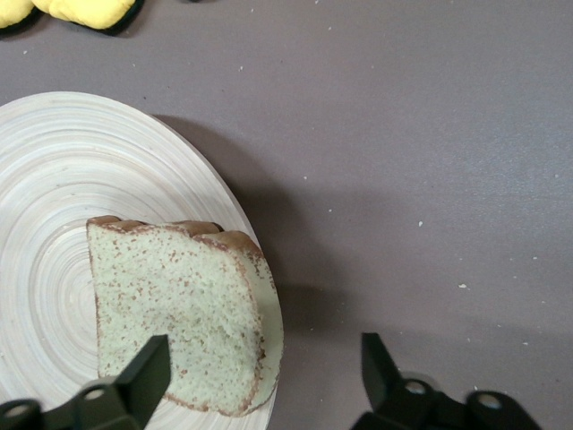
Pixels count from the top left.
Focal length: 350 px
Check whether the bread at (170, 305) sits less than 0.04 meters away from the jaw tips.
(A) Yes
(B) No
B
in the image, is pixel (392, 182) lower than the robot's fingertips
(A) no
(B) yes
A
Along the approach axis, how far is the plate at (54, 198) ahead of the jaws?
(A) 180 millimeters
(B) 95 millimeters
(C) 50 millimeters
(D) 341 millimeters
B
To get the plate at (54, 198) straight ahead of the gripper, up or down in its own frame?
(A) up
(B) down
A
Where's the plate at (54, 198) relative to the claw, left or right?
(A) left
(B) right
A
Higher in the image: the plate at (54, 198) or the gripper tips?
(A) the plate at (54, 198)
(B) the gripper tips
A
